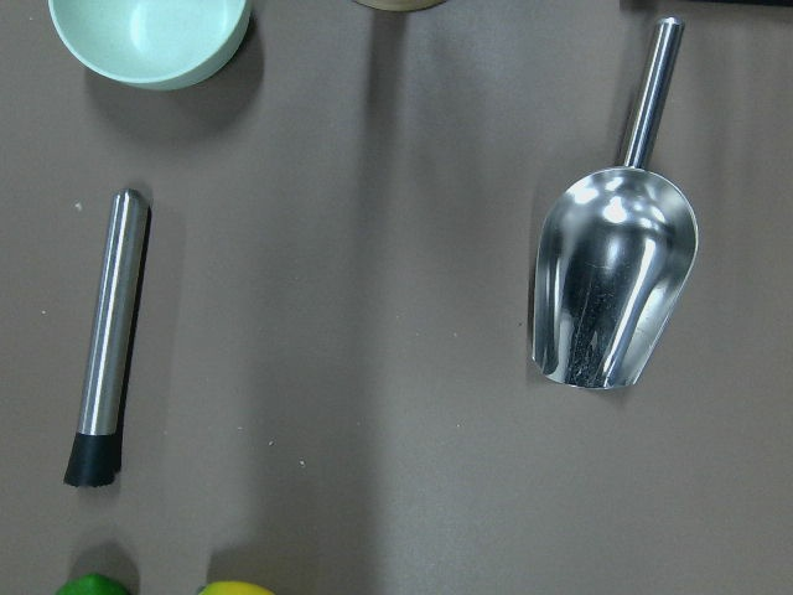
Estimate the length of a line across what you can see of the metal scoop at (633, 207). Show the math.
Real span: about 8.0 cm
Edge pixels: (576, 182), (697, 235)
Span in the image = sqrt((697 - 576)^2 + (235 - 182)^2) = 132 px
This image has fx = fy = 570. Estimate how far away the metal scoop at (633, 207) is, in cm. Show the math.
Depth = focal length * real span / span in the image = 570 * 8.0 / 132 = 34.5 cm
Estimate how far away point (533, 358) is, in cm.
38.6
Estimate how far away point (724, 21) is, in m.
0.400
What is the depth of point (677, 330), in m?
0.393
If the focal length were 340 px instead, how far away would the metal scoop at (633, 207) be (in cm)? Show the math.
Depth = focal length * real span / span in the image = 340 * 8.0 / 132 = 20.6 cm
